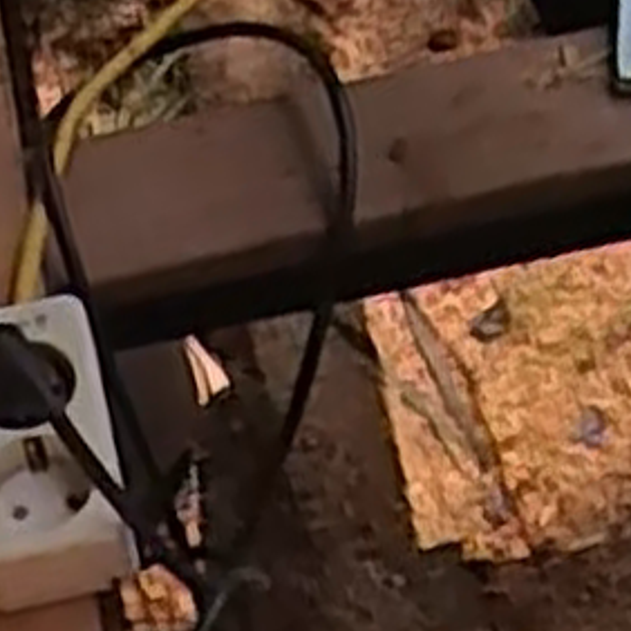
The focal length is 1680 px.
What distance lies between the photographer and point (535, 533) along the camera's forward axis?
1.74 m

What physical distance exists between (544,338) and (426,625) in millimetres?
401

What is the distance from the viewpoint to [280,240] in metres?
0.72

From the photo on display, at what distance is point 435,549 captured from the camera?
1700mm

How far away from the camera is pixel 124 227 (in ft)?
2.36

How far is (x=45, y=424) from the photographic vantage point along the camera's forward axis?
23.62 inches

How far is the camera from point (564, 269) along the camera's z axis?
1955 millimetres

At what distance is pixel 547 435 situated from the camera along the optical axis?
5.979 ft

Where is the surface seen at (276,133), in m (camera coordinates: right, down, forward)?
(-0.018, -0.082, 0.761)

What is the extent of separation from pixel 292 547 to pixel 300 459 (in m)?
0.10

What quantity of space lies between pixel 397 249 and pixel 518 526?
104.1 centimetres

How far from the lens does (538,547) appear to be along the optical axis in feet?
5.68

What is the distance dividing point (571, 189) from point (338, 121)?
0.11 metres

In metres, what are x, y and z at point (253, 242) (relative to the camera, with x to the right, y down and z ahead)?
(-0.026, -0.031, 0.721)

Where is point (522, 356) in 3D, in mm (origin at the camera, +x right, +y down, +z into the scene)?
(233, 47, 1892)

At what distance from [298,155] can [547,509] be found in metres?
1.07

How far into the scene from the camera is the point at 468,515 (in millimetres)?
1741
